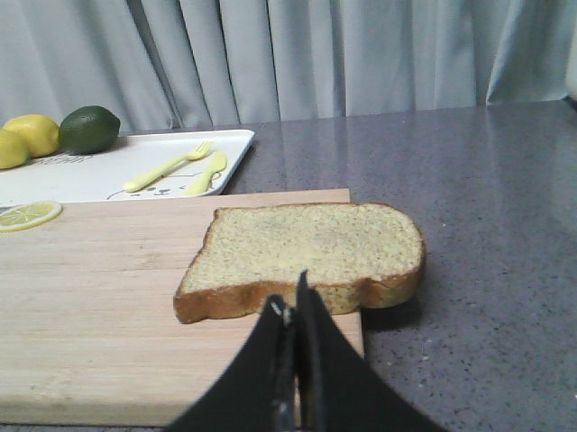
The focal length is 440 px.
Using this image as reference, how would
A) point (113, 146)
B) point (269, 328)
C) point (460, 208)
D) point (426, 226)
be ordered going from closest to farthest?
point (269, 328) < point (426, 226) < point (460, 208) < point (113, 146)

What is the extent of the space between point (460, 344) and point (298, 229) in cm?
11.7

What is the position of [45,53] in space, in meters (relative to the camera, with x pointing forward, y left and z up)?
(0.748, 0.401, 0.254)

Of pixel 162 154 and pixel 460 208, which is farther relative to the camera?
pixel 162 154

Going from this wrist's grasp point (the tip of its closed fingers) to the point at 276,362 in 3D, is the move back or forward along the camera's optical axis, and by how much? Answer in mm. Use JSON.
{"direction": "back", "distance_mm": 36}

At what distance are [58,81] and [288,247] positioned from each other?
0.674m

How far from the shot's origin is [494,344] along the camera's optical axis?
0.762 feet

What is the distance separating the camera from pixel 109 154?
2.104 ft

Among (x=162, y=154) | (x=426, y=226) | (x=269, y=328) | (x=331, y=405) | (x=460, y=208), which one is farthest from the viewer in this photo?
(x=162, y=154)

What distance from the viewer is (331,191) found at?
1.318 feet

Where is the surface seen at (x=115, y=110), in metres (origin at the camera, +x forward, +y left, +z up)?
(0.780, 0.297, 0.167)

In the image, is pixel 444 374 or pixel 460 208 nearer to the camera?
pixel 444 374

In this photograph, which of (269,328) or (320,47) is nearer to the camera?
(269,328)

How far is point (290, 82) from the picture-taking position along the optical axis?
0.738 metres

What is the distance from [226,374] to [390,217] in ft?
0.785

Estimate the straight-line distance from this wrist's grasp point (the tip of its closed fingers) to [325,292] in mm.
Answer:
119

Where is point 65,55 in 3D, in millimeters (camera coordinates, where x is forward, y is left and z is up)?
(747, 367, 251)

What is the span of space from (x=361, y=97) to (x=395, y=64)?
72 mm

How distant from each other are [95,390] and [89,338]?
0.041 meters

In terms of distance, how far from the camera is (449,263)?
0.307 metres

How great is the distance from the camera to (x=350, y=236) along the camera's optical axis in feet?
0.920

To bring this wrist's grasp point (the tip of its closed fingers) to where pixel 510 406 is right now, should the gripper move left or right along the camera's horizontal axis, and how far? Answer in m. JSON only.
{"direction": "right", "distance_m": 0.096}

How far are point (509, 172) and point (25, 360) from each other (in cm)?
43.9

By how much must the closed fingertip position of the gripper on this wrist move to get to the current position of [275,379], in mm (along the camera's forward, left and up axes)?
(-42, 5, 3)

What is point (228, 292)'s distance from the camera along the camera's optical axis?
0.788 ft

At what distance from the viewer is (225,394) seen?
7.1 centimetres

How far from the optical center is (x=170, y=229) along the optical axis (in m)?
0.359
